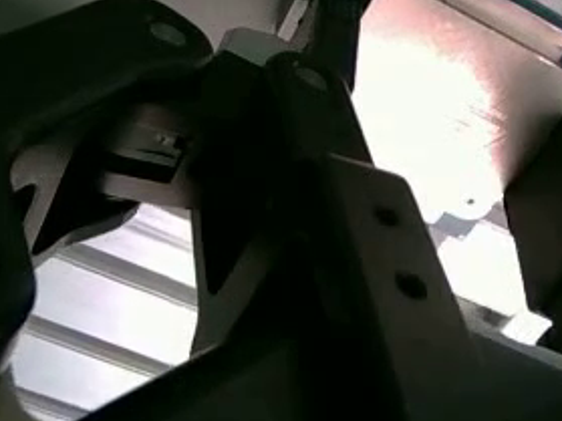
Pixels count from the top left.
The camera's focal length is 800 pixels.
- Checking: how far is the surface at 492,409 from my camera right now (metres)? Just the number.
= 0.070
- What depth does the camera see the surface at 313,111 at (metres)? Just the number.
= 0.103
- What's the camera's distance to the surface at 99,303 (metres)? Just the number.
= 0.288
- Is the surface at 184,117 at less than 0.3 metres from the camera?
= Yes
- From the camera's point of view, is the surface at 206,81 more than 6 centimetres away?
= Yes
